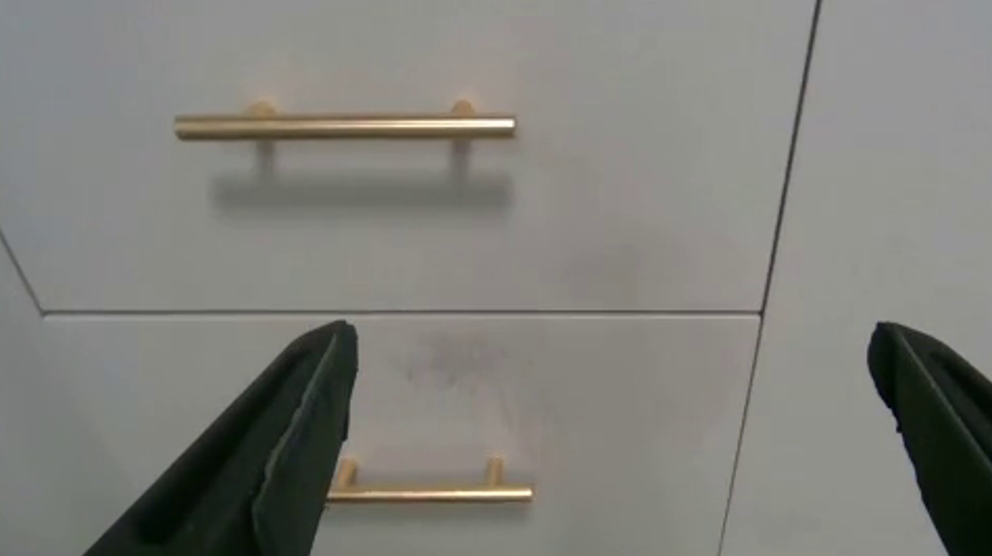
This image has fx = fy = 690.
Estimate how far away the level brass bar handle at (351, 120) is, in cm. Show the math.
Physical size ≈ 14.3 cm
Endpoints: (176, 120), (515, 120)
Size in pixels = 515 - 176 = 339 px
Distance from the camera = focal length × physical size / size in pixels = 690 × 14.3 / 339 = 29.1 cm
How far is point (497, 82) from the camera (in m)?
0.299
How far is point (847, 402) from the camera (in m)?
0.427
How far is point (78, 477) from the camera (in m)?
0.455
